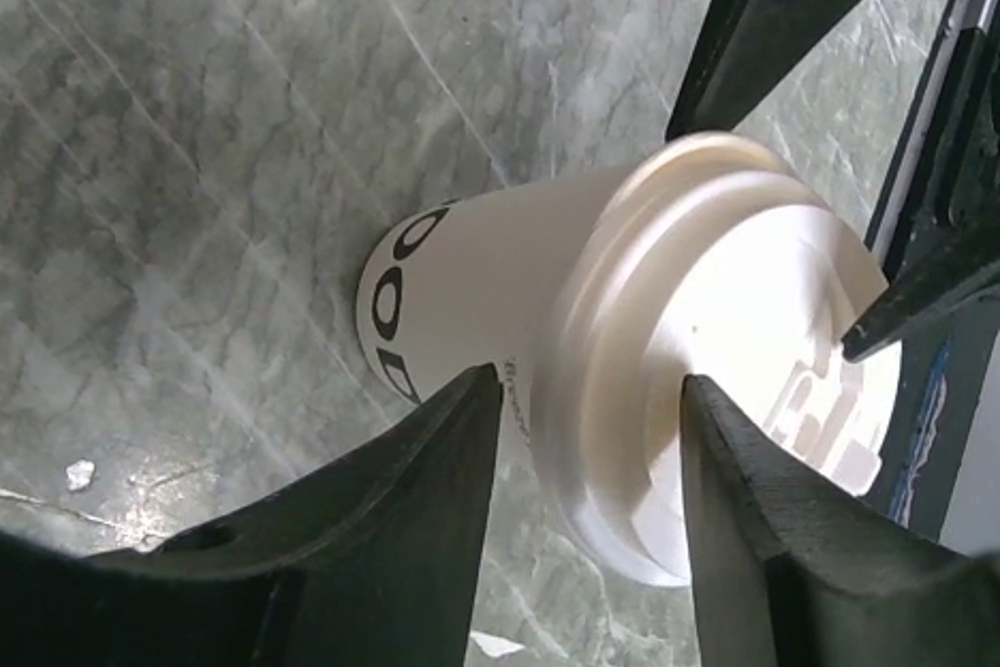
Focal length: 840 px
**Question:** whats the distance gripper tips -> the white lid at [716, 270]
(A) 13 millimetres
(B) 8 millimetres
(C) 20 millimetres
(D) 31 millimetres
**Answer:** D

